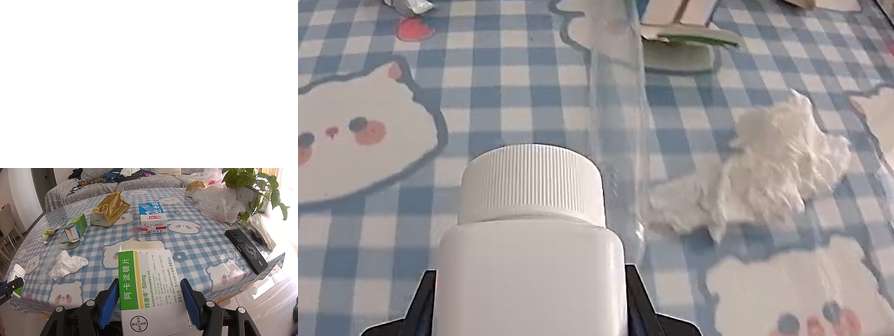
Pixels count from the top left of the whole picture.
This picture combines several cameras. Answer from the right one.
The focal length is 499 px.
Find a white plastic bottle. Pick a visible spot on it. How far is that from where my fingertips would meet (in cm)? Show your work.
Where the fingertips would meet: pixel (526, 295), depth: about 13.1 cm
White plastic bottle: pixel (527, 330), depth: about 9.1 cm
Ahead = object depth - fingertip depth = 9.1 - 13.1 = -4.0 cm
Right of the fingertips: about 0.0 cm
Down from the fingertips: about -0.4 cm
Straight-line distance = sqrt(ahead^2 + right^2 + down^2) = sqrt((-4.0)^2 + 0.0^2 + (-0.4)^2) = 4.0 cm
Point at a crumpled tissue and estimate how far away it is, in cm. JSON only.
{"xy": [759, 177], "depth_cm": 19.2}
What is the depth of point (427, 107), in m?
0.241
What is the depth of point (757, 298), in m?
0.187
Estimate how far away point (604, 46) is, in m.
0.271
